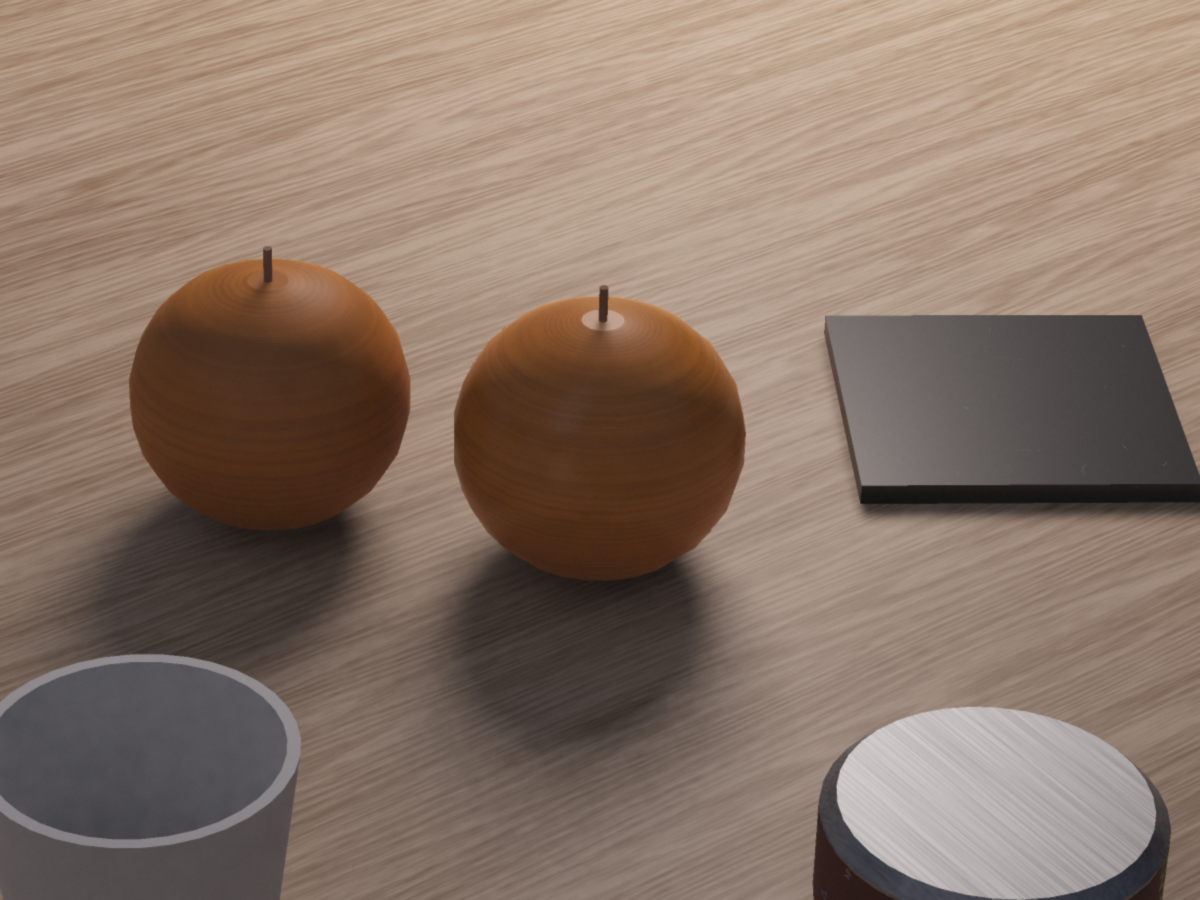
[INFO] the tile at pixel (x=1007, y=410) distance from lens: 43.7 inches.
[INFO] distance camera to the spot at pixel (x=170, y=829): 34.1 inches.
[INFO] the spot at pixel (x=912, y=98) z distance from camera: 51.3 inches.
